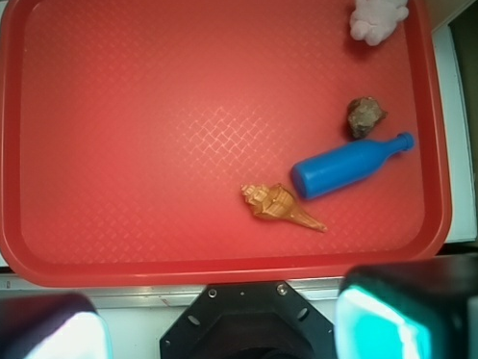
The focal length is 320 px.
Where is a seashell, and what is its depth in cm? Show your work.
Location: (280, 205)
Edges: (281, 220), (288, 189)
Size in pixels = √((288 − 281)² + (220 − 189)²) = 32 px
True size ≈ 2.8 cm
Depth = focal length × true size / size in pixels = 320 × 2.8 / 32 = 28.0 cm
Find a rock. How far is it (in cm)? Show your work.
Location: (366, 115)
Edges: (349, 129), (377, 101)
Size in pixels = √((377 − 349)² + (129 − 101)²) = 40 px
True size ≈ 3.3 cm
Depth = focal length × true size / size in pixels = 320 × 3.3 / 40 = 26.4 cm
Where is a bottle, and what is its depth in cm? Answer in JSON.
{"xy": [350, 166], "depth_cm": 26.5}
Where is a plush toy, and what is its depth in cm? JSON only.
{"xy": [381, 6], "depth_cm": 27.6}
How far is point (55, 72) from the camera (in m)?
0.30
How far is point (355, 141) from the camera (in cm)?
28.3
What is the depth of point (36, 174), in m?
0.29
